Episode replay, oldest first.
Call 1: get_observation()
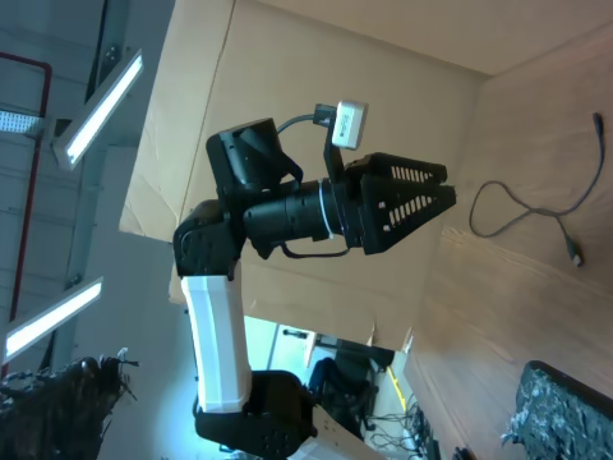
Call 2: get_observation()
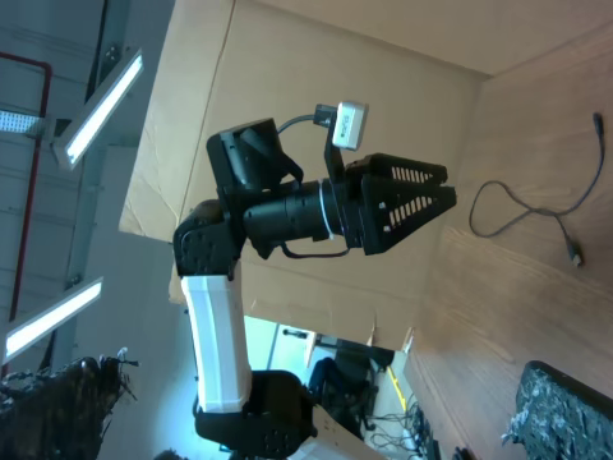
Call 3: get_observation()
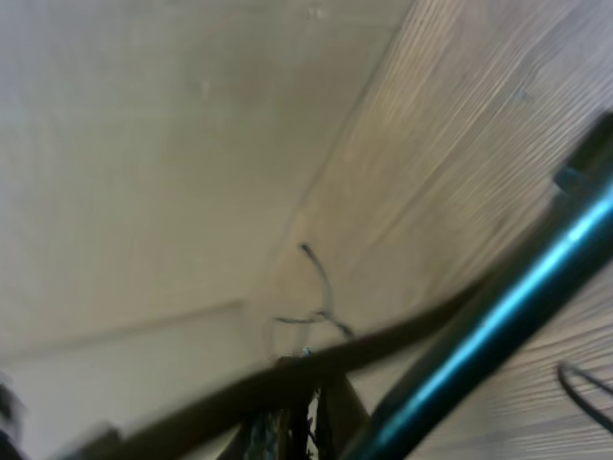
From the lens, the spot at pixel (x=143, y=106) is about 18 inches away.
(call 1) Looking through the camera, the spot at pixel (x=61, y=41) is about 116 inches away.
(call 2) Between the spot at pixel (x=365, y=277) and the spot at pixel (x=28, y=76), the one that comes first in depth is the spot at pixel (x=365, y=277).
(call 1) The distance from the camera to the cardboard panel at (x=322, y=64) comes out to 40 inches.
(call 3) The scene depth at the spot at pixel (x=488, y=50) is 16 inches.
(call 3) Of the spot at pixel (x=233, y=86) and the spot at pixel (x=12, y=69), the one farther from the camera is the spot at pixel (x=233, y=86).
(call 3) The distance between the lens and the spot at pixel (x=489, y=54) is 16 inches.
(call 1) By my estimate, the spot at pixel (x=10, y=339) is 95 inches from the camera.
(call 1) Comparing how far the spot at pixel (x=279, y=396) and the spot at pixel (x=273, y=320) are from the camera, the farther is the spot at pixel (x=273, y=320).
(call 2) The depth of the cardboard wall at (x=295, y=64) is 40 inches.
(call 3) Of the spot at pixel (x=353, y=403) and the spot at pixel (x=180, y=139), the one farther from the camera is the spot at pixel (x=180, y=139).
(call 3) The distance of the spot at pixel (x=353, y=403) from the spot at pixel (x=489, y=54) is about 17 inches.
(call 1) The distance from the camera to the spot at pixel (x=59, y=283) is 125 inches.
